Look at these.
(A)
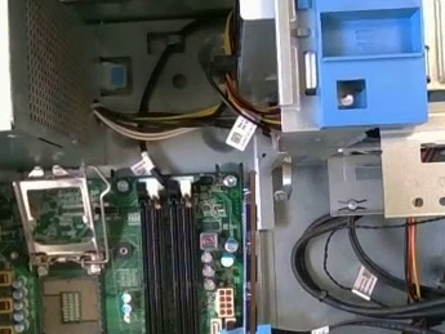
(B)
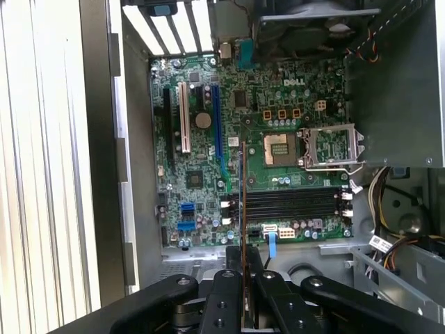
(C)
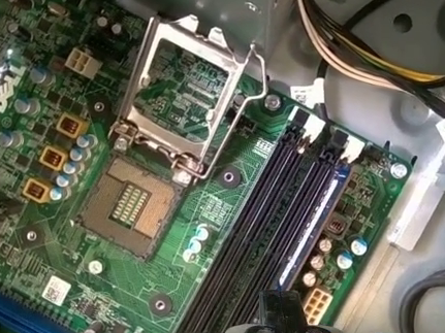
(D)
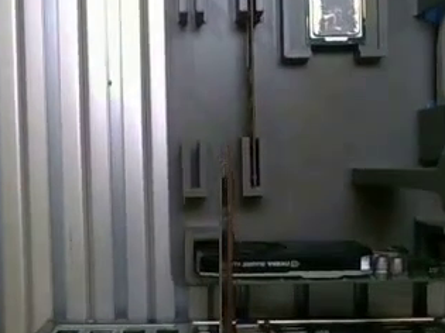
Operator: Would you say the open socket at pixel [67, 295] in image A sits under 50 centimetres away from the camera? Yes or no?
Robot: Yes.
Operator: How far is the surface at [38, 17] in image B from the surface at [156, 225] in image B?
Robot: Approx. 31.9 centimetres.
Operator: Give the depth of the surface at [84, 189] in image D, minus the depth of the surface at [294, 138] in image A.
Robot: 14.4 centimetres.
